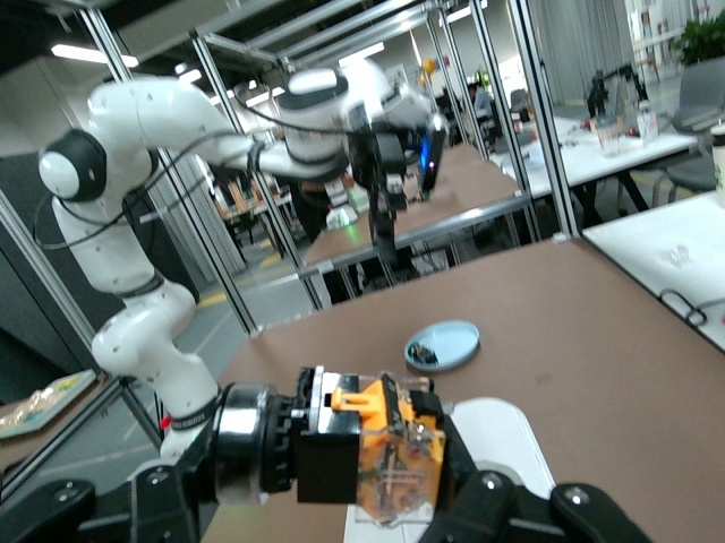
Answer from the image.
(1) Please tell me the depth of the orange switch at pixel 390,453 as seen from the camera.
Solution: ~11.9 centimeters.
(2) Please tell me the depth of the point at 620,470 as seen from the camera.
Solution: ~60.8 centimeters.
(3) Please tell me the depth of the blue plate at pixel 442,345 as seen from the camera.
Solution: ~105.8 centimeters.
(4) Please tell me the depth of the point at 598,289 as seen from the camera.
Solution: ~104.3 centimeters.
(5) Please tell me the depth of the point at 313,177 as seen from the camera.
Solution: ~70.5 centimeters.
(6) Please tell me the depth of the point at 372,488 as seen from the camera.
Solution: ~12.2 centimeters.
